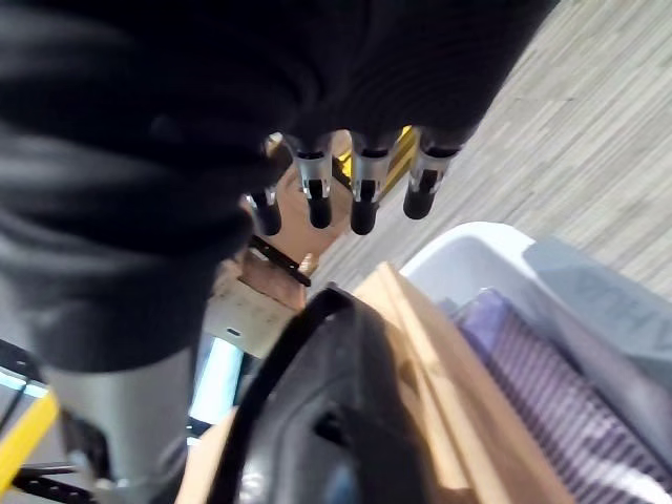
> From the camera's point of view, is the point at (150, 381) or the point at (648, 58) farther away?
the point at (648, 58)
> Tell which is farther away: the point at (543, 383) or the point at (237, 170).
the point at (543, 383)
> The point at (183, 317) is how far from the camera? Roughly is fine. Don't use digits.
eighty-two millimetres
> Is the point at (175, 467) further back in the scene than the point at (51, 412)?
no
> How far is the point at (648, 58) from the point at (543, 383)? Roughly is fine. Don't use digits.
one thousand one hundred four millimetres
